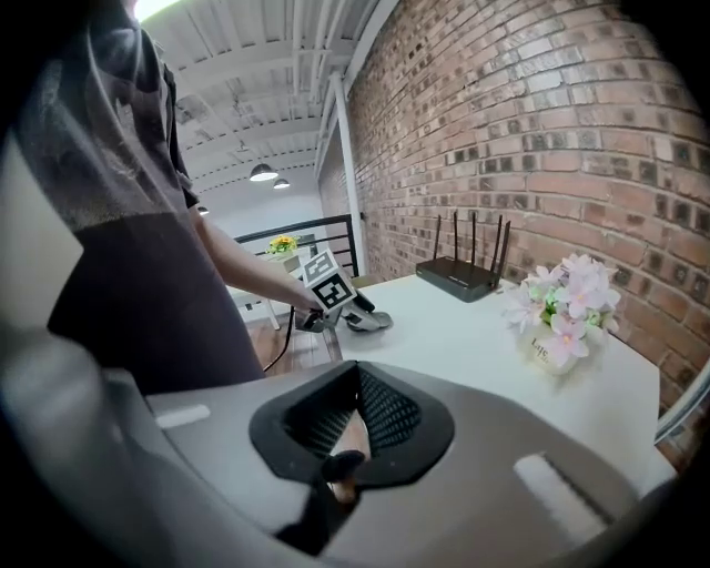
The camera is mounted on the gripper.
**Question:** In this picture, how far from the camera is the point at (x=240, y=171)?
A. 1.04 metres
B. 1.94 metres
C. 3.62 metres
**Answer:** C

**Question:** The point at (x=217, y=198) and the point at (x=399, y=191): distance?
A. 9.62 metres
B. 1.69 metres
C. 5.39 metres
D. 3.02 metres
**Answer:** C

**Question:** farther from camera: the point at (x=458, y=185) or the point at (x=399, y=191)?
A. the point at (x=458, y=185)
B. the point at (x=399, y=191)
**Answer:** B

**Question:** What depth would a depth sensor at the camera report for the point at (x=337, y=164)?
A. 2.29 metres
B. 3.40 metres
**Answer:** A

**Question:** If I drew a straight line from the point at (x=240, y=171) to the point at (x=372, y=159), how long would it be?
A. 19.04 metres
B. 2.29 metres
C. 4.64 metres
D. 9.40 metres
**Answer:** C

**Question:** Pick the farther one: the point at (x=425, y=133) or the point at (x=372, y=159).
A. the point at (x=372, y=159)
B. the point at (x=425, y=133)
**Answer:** A

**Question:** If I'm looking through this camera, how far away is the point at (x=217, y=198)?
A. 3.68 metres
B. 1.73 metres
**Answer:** A

